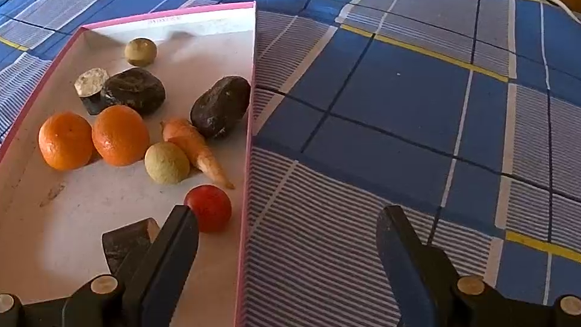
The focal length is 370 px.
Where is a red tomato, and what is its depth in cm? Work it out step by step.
Position in the image: (209, 202)
Edge pixels: (198, 186), (223, 229)
Apparent span = √((223 − 198)² + (229 − 186)²) = 50 px
Physical span ≈ 2.6 cm
Distance = focal length × physical span / apparent span = 370 × 2.6 / 50 = 19.2 cm
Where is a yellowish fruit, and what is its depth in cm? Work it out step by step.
Position in the image: (168, 166)
Edge pixels: (156, 143), (176, 183)
Apparent span = √((176 − 156)² + (183 − 143)²) = 45 px
Physical span ≈ 2.7 cm
Distance = focal length × physical span / apparent span = 370 × 2.7 / 45 = 22.2 cm
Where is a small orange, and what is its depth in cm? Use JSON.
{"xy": [65, 142], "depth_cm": 20.9}
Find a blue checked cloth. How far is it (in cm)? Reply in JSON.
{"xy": [439, 93], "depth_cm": 27.4}
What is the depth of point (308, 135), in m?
0.247
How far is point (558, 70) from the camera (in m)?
0.288
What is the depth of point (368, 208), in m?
0.206
